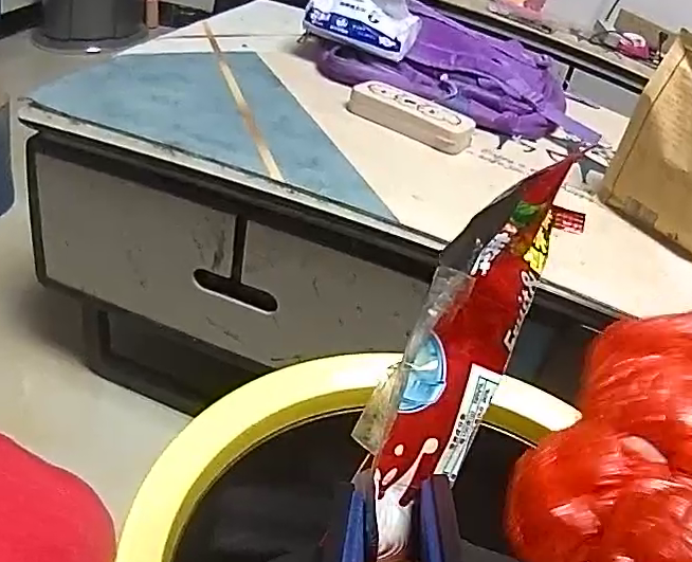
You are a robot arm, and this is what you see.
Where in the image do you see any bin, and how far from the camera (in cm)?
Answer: (177, 460), 26.1 centimeters
